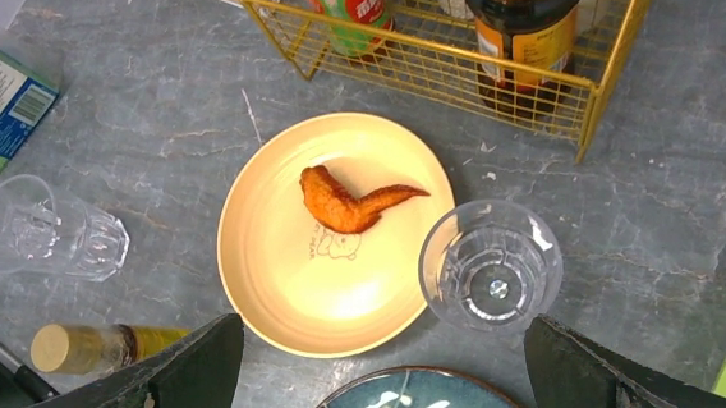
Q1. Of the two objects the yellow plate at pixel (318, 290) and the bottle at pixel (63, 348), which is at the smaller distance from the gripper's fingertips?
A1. the bottle

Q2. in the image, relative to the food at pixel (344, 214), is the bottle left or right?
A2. left

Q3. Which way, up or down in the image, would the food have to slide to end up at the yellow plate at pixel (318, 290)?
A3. down

